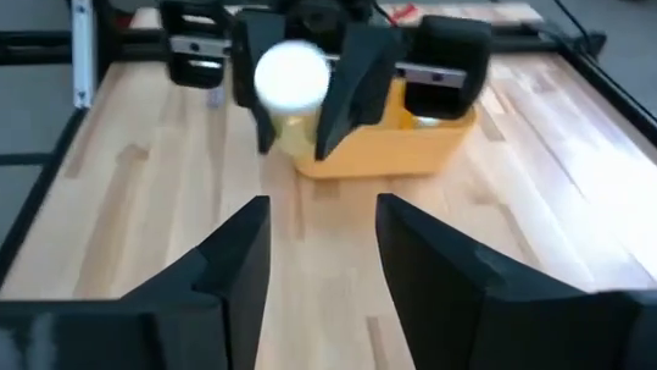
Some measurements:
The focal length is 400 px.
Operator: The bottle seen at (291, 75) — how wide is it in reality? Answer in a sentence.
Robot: The bottle seen at (291, 75) is roughly 23 mm across.
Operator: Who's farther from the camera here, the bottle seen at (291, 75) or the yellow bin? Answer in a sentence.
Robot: Out of the bottle seen at (291, 75) and the yellow bin, the one further from the camera is the yellow bin.
